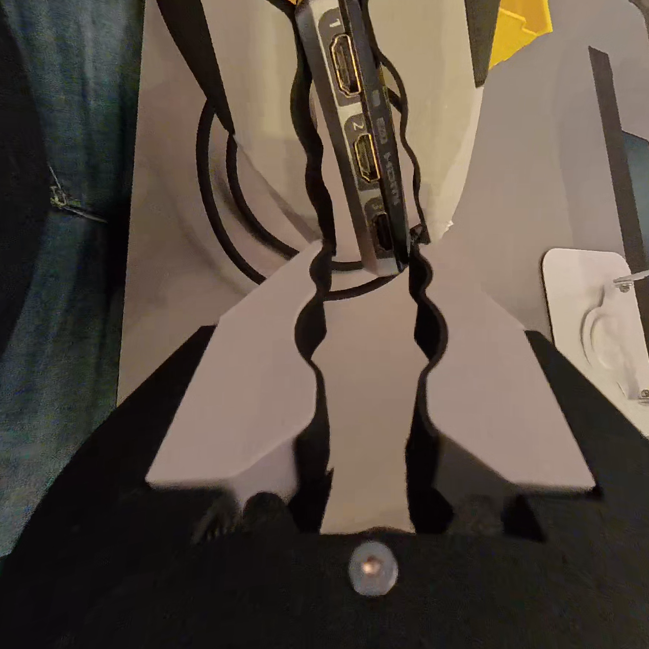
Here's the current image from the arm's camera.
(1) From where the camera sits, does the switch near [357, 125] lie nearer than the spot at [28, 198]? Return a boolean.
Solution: True
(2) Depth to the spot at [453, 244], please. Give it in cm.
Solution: 39.5
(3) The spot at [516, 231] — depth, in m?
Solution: 0.430
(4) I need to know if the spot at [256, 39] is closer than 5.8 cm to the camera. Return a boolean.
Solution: False
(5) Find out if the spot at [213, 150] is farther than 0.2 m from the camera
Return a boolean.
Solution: True
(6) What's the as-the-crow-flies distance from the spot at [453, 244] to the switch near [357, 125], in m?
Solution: 0.306
